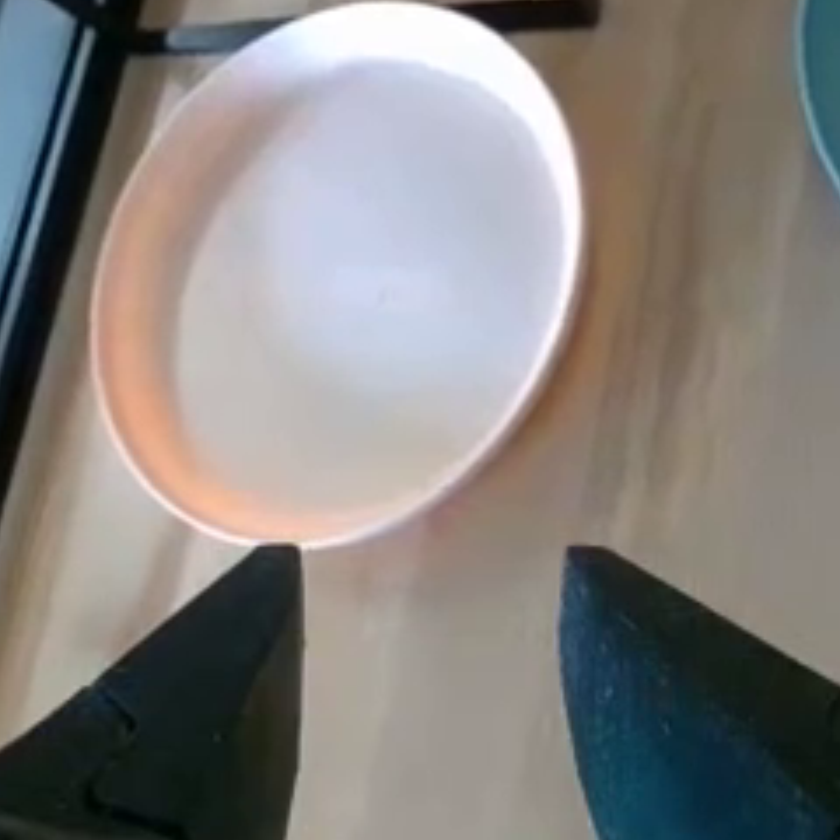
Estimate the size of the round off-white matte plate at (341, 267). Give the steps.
True span ≈ 18.4 cm
Opposite edges: (193, 519), (486, 30)
Span in the image = √((486 - 193)² + (519 - 30)²) = 570 px
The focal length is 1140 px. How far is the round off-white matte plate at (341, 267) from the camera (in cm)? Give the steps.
Depth = focal length · true span / span in the image = 1140 · 18.4 / 570 = 36.8 cm
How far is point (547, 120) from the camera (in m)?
0.340
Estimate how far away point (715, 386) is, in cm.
31.4
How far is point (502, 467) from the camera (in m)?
0.342
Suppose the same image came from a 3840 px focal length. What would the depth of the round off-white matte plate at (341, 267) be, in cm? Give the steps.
Depth = focal length · true span / span in the image = 3840 · 18.4 / 570 = 124.0 cm
